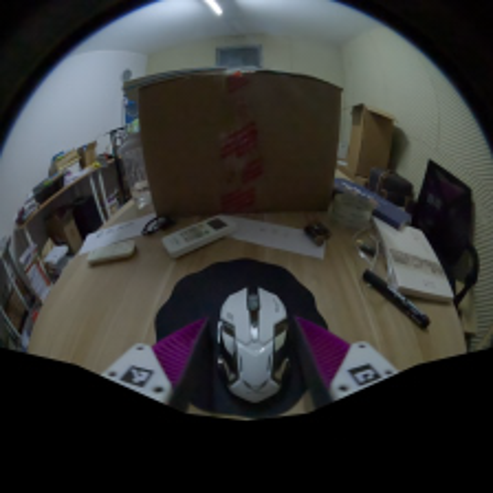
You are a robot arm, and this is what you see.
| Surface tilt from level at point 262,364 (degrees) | 15 degrees |
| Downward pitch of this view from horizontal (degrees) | 37 degrees |
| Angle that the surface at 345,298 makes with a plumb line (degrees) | 90 degrees |
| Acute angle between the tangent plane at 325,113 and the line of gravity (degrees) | 1 degree |
